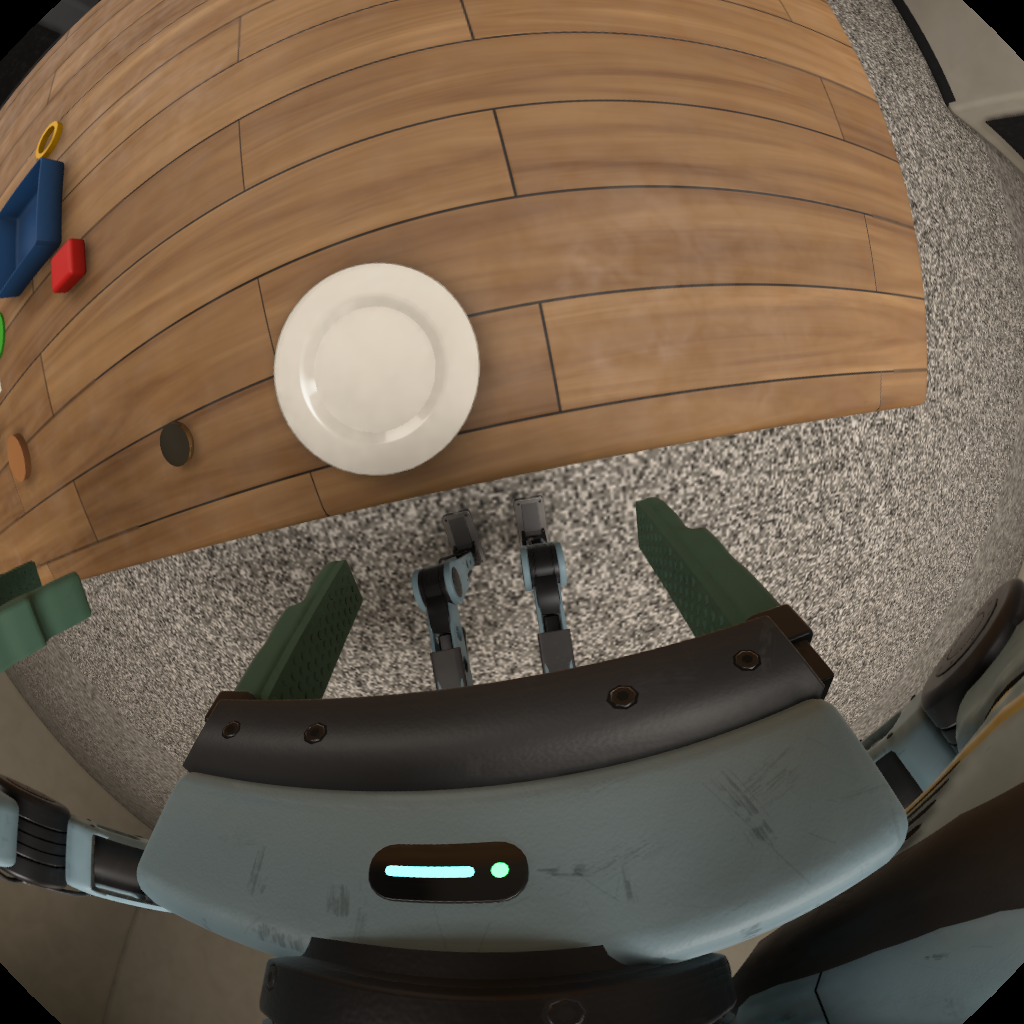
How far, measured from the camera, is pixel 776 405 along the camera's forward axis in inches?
12.71

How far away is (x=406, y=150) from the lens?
0.748 ft

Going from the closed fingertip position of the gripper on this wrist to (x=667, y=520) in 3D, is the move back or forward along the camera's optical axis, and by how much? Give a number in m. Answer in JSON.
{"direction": "back", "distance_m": 0.026}

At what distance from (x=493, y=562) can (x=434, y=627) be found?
556 millimetres

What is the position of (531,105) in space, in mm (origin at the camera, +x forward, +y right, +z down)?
(215, 16, -327)

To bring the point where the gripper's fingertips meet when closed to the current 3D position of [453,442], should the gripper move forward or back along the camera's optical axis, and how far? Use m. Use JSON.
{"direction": "forward", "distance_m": 0.176}

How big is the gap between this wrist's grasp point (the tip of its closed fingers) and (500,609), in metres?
1.317

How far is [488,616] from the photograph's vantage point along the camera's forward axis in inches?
56.55

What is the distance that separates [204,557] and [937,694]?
186.4 cm

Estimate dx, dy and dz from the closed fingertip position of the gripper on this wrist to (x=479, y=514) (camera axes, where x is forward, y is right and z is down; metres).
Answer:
(1.127, -0.094, -0.008)

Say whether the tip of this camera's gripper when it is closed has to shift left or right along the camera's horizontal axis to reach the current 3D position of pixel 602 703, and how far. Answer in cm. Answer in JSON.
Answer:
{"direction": "right", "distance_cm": 2.1}

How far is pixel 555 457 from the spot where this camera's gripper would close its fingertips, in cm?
20.0

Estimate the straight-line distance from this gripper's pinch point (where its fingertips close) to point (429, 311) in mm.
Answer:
212

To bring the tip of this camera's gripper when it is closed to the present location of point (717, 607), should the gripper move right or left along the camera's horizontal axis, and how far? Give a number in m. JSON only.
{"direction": "right", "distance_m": 0.055}

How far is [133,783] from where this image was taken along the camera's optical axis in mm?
2346

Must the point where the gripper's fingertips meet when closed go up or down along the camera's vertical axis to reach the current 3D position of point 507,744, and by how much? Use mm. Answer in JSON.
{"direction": "down", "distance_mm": 17}

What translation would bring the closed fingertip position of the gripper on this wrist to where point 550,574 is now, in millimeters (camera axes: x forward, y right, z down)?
(663, 85, 109)

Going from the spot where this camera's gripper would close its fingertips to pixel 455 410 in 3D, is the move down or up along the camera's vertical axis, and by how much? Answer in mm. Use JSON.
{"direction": "up", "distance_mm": 93}

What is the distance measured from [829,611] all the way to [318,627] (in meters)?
2.221

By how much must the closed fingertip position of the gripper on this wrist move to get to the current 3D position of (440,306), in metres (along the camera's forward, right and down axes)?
(0.122, -0.045, -0.167)
